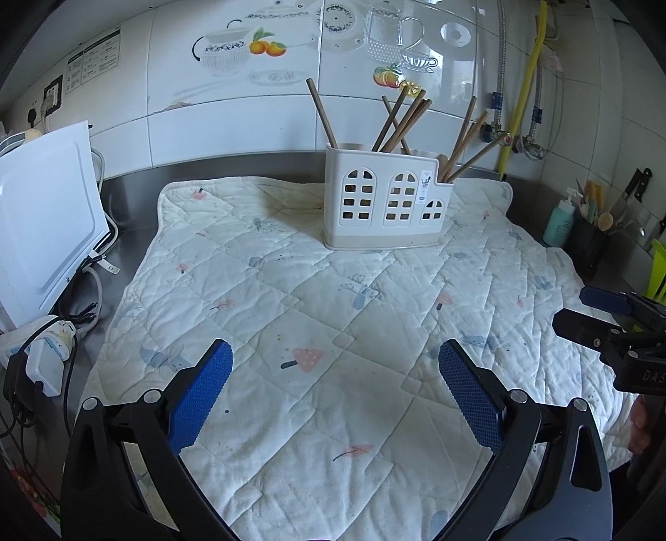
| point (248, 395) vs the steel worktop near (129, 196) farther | the steel worktop near (129, 196) |
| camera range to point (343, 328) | 25 cm |
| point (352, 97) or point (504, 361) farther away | point (352, 97) |
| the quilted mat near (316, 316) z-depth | 26 cm |
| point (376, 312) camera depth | 27 cm |
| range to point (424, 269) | 34 cm |
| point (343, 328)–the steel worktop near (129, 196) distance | 50 cm |
